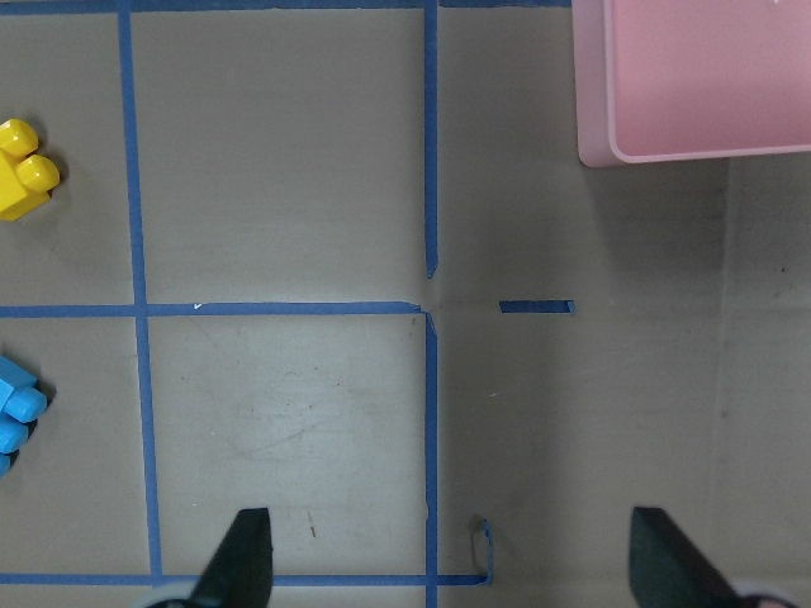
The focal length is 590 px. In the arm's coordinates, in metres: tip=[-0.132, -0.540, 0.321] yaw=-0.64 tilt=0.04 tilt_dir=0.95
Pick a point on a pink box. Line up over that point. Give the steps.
Pink box: pixel (682, 79)
Spot straight below the gripper: (427, 347)
Gap right in the image ≈ 0.204 m
Gap up in the image ≈ 0.209 m
Image right, in the arm's axes = (cos(yaw), sin(yaw)) = (cos(-0.64), sin(-0.64)) = (0.802, -0.597)
Image up, in the arm's axes = (-sin(yaw), cos(yaw)) = (0.597, 0.802)
Move = gap right · image right + gap up · image up = 0.204 · (0.802, -0.597) + 0.209 · (0.597, 0.802) = (0.288, 0.046) m
Goal = tip + move = (-0.132, -0.540) + (0.288, 0.046) = (0.156, -0.494) m
Length of the move = √(0.288² + 0.046²) = 0.292 m
Already lined up (within 0.02 m)? 0.292 ≥ 0.02, so no
